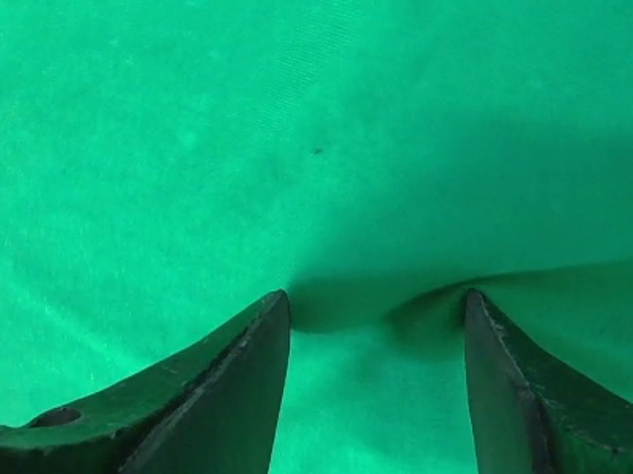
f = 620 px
Is the green cloth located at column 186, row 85 less than 6in away from the gripper tips or not? Return a boolean.
True
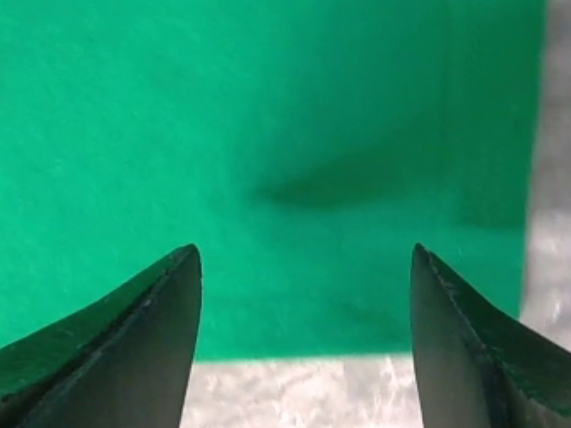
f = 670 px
Is the green cloth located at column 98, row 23 less than 1in away from the gripper tips or not? Return a boolean.
False
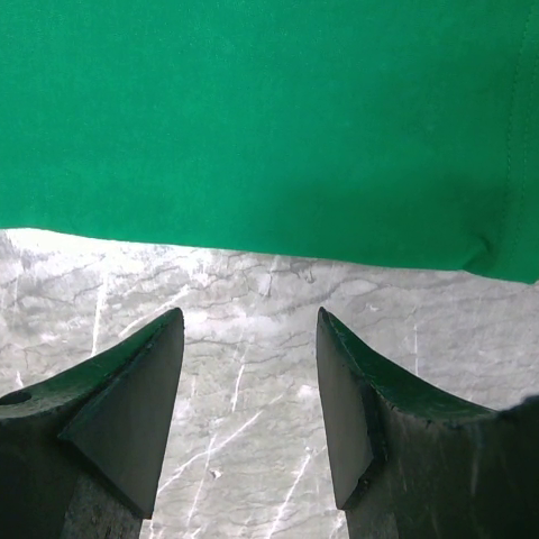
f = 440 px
Is the green cloth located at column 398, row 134 less than 9in away from the gripper tips or not? Return a boolean.
True
